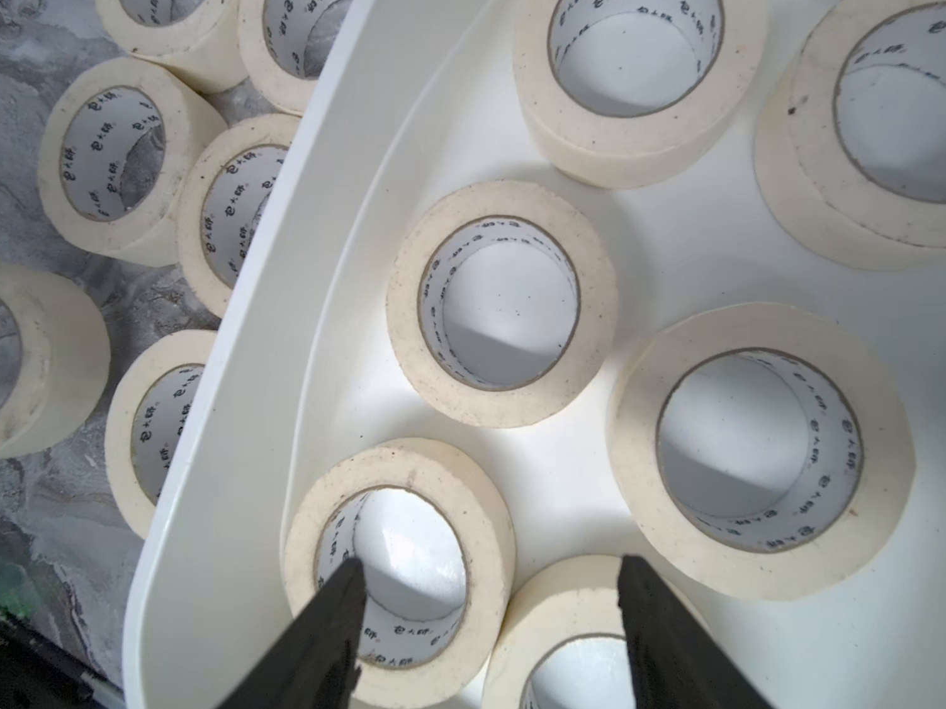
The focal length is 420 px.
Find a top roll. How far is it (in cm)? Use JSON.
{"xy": [610, 150], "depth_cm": 20.5}
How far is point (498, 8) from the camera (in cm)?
24.8
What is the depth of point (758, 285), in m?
0.221
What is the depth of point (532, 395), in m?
0.202
